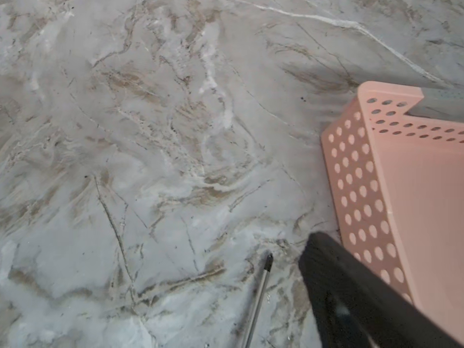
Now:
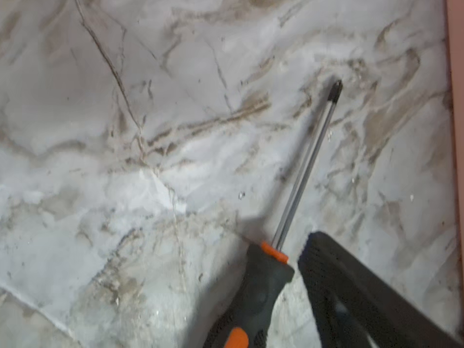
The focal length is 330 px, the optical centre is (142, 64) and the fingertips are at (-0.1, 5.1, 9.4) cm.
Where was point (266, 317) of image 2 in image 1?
out of view
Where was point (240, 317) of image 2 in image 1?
out of view
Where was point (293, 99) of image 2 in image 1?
[241, 266]
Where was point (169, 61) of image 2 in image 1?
[155, 230]
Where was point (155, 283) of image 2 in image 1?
out of view
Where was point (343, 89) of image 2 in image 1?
[274, 261]
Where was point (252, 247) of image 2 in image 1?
out of view
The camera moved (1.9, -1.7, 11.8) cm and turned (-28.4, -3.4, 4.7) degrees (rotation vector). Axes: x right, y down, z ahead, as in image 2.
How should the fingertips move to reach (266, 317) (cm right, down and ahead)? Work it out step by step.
Match in image 1: out of view, so can't triangulate
Depth by eye ≈ 16.8 cm
Right of the camera ≈ 6.3 cm
Down from the camera ≈ 12.1 cm
Offset = (right, down, depth) - fingertips = (6.3, 12.1, 16.8) - (-0.1, 5.1, 9.4) = (6.4, 7.0, 7.4) cm
Between the fingers? no
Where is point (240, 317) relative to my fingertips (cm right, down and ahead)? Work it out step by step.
Match in image 1: out of view, so can't triangulate
Depth by eye ≈ 16.7 cm
Right of the camera ≈ 5.0 cm
Down from the camera ≈ 12.0 cm
Offset = (right, down, depth) - fingertips = (5.0, 12.0, 16.7) - (-0.1, 5.1, 9.4) = (5.1, 6.9, 7.3) cm
Between the fingers? no
